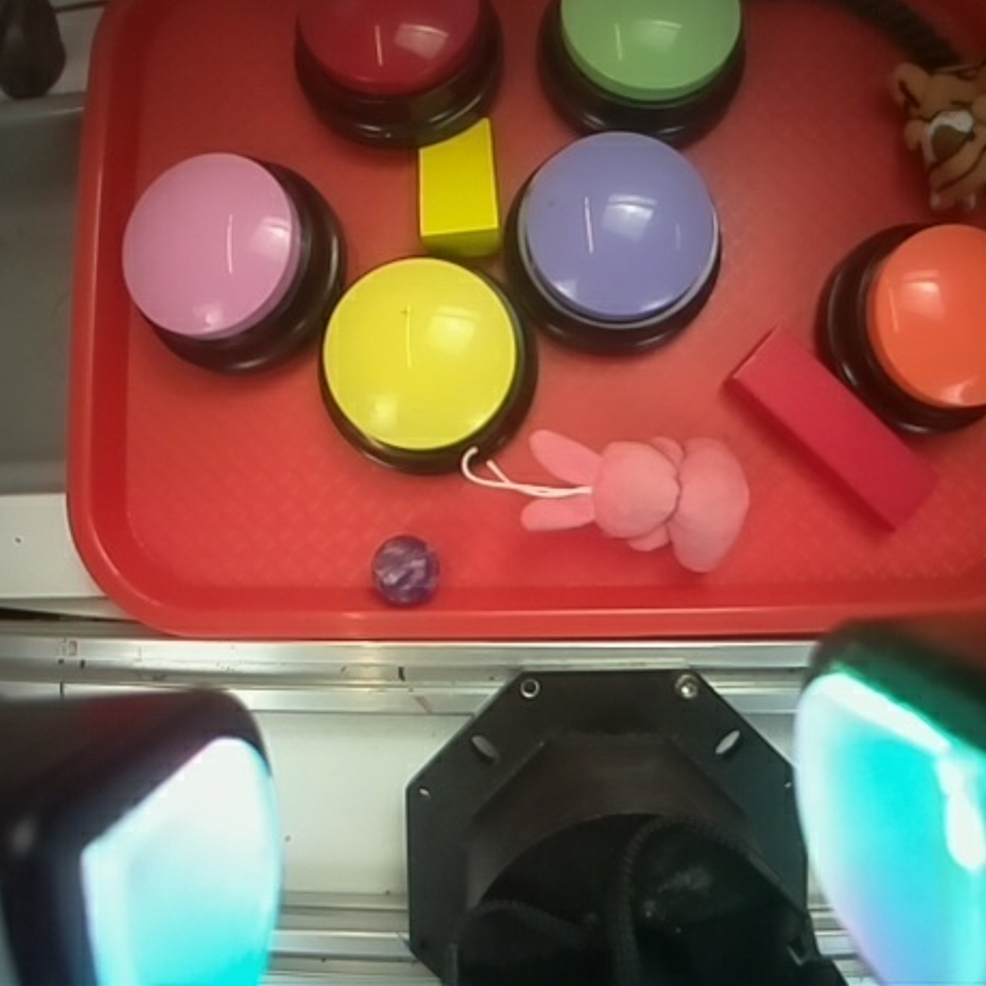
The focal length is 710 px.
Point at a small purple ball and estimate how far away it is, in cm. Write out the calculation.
Pixel: (404, 571)
Edges: (406, 536), (406, 607)
Apparent span = 607 - 536 = 71 px
Physical span: about 2.7 cm
Depth = focal length * physical span / apparent span = 710 * 2.7 / 71 = 27.0 cm
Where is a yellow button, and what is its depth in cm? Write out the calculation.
Pixel: (423, 352)
Edges: (327, 408), (520, 319)
Apparent span = sqrt((520 - 327)^2 + (408 - 319)^2) = 213 px
Physical span: about 7.8 cm
Depth = focal length * physical span / apparent span = 710 * 7.8 / 213 = 26.0 cm
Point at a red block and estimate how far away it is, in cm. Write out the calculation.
Pixel: (830, 427)
Edges: (752, 354), (919, 505)
Apparent span = sqrt((919 - 752)^2 + (505 - 354)^2) = 225 px
Physical span: about 9.1 cm
Depth = focal length * physical span / apparent span = 710 * 9.1 / 225 = 28.7 cm
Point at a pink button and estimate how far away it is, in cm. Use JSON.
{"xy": [217, 247], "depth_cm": 24.8}
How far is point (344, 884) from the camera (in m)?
0.276
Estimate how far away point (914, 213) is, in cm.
29.2
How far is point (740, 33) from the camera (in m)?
0.261
